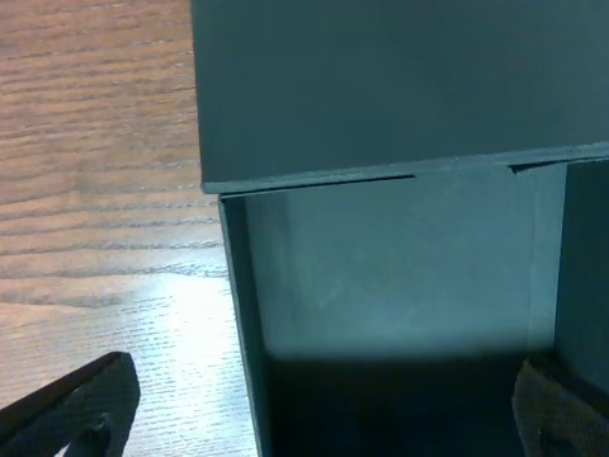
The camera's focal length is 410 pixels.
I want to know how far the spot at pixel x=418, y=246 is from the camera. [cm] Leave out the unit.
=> 25.0
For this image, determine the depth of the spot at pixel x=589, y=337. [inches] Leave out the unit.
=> 9.0
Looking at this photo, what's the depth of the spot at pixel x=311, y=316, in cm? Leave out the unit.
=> 25.9
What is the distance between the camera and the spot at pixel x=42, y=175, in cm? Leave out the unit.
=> 23.0
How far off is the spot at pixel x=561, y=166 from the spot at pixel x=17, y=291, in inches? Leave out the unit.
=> 13.0
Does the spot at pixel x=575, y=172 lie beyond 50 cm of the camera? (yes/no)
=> no
